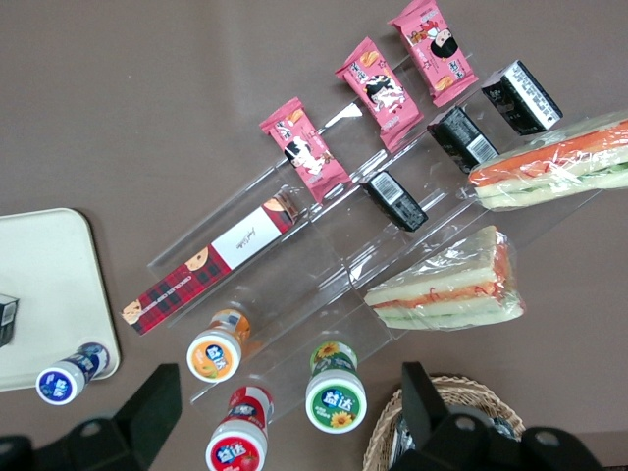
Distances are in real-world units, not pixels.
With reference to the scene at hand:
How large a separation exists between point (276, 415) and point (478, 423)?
1.242 ft

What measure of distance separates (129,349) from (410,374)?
0.571 metres

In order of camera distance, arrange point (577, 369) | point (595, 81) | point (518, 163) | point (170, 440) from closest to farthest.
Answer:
point (518, 163), point (595, 81), point (577, 369), point (170, 440)

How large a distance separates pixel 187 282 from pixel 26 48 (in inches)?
15.87

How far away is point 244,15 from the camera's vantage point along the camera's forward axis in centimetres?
50.0

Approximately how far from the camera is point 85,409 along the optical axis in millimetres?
597

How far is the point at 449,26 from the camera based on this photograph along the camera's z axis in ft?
1.624

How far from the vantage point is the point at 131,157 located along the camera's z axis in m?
0.534

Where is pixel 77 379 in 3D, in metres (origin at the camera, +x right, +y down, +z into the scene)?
(-0.324, 0.192, 0.502)

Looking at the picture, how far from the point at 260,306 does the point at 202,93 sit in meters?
0.312

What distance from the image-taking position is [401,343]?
56.8cm

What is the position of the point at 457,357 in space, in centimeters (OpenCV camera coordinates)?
(21.1, 18.4, 56.9)

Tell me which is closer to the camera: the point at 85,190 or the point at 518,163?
the point at 518,163

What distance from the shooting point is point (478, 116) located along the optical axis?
18.59 inches

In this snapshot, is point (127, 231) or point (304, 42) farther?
point (127, 231)

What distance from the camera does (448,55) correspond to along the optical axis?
440 mm

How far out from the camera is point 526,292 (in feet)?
1.806

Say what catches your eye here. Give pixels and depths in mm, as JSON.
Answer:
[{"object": "sandwich", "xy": [553, 165], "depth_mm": 320}, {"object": "tray", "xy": [49, 285], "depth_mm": 562}]
